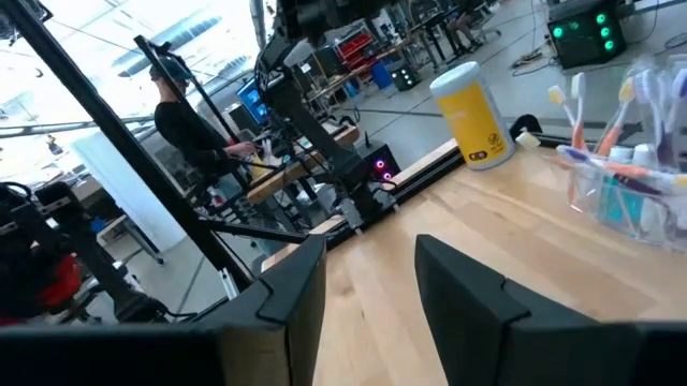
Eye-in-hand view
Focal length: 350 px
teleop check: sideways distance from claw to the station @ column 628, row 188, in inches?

Right 11.9in.

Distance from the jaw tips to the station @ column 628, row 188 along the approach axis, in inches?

About 10.2in.

